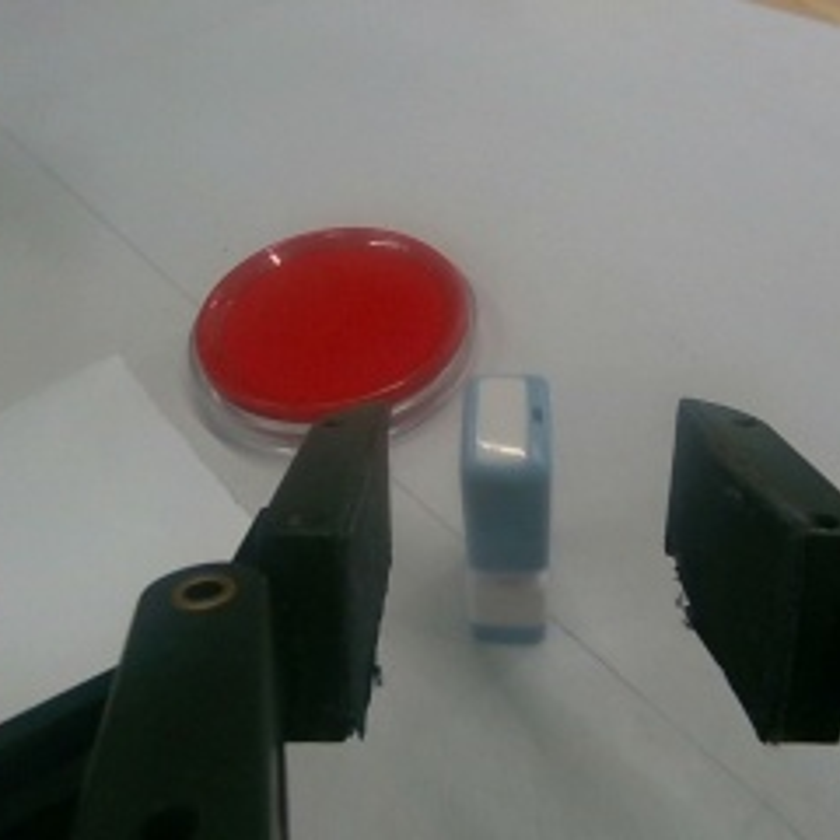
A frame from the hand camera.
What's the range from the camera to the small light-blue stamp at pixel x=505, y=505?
12.5 cm
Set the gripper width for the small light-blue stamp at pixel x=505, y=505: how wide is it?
1.4 cm
